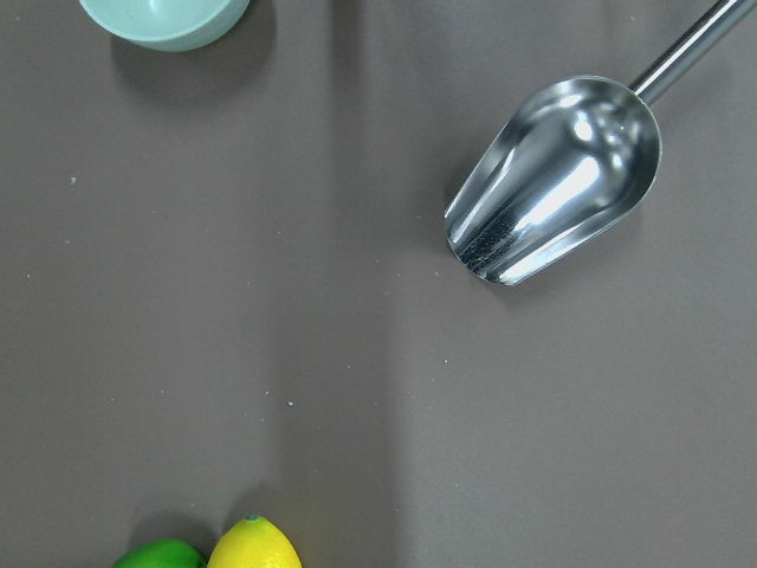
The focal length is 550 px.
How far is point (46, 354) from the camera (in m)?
0.43
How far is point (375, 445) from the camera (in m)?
0.39
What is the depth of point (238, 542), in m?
0.36
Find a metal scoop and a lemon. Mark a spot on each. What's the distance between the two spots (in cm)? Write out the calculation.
Metal scoop: pixel (574, 160), depth ≈ 36.1 cm
Lemon: pixel (253, 543), depth ≈ 36.0 cm
Difference across the image ≈ 32.9 cm
Depth difference = 36.1 - 36.0 = 0.1 cm
Total distance = √(difference across the image² + depth difference²) = √(32.9² + 0.1²) = 32.9 cm
